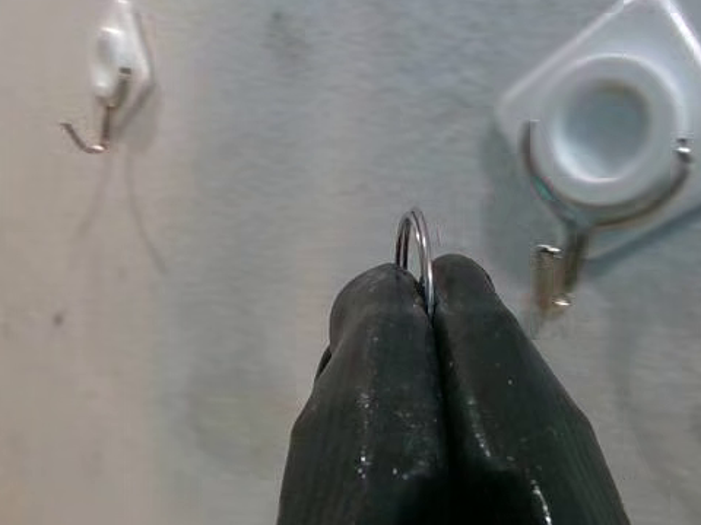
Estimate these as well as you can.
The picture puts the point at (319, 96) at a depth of 190 mm.
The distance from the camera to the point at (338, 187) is 189 mm.
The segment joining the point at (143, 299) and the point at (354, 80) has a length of 161 mm.
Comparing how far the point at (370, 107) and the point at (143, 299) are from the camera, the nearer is the point at (370, 107).
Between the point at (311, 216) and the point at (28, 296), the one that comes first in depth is the point at (311, 216).
